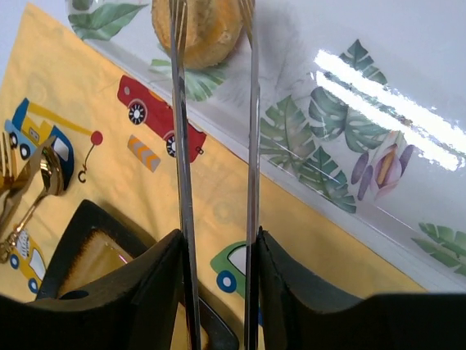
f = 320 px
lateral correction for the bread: Left by 0.8 cm.
